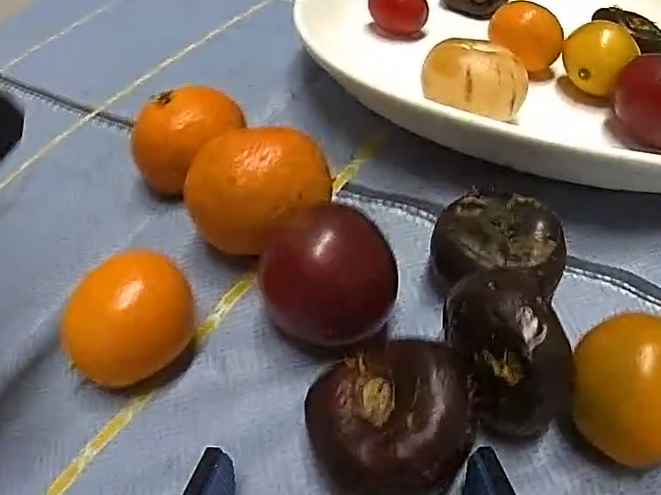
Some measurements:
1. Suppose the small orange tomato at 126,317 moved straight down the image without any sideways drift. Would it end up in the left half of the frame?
yes
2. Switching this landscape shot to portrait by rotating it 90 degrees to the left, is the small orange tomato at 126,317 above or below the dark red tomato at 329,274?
below
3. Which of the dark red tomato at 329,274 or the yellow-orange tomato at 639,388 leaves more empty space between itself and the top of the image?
the yellow-orange tomato
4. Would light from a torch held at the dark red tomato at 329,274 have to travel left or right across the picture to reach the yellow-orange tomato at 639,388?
right
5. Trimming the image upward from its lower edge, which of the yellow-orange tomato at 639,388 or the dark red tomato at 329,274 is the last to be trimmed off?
the dark red tomato
